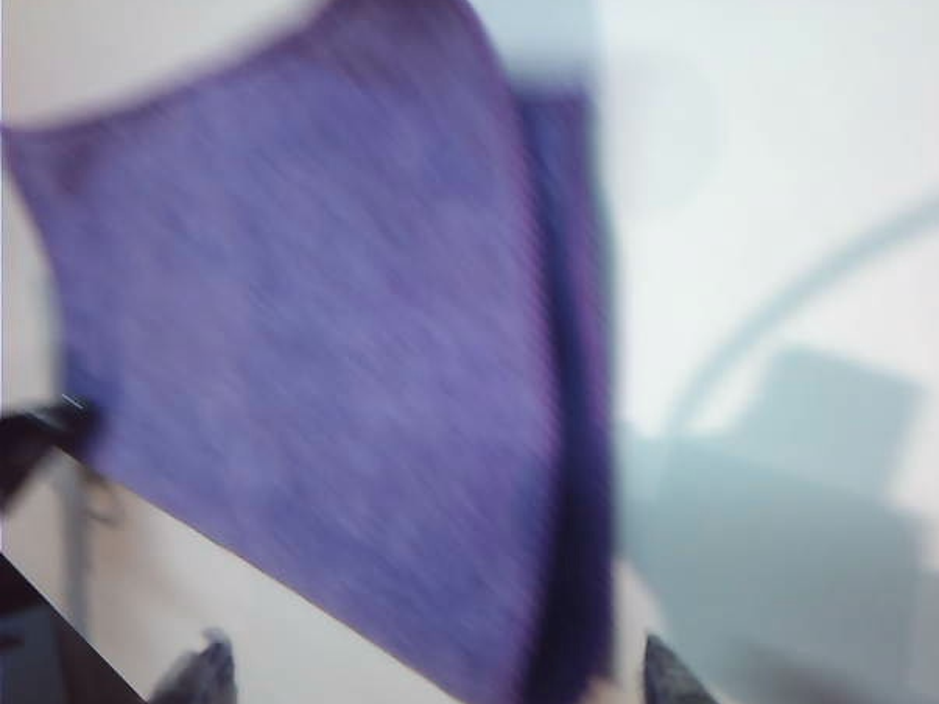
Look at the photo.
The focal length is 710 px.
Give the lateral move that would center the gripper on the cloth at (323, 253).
left: 0.044 m
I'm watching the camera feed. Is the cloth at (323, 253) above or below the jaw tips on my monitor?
above
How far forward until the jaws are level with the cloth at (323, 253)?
0.119 m
